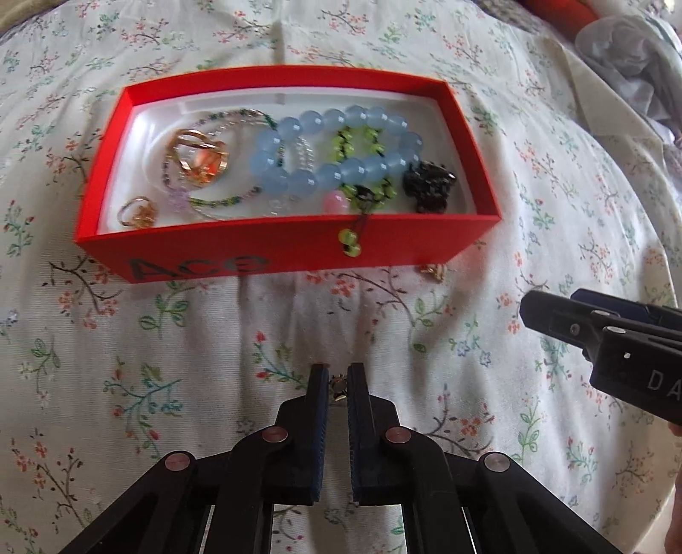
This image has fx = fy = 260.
- From where this photo was taken, how far away is the surface at column 582, row 198 in cm? Reply in plain English.
- About 23.1 cm from the camera.
- depth of the black clip at column 428, row 183
Answer in cm. Reply in plain English.
- Around 13.1 cm.
- Point to a red box, then give the depth in cm.
- column 298, row 243, 12.2 cm
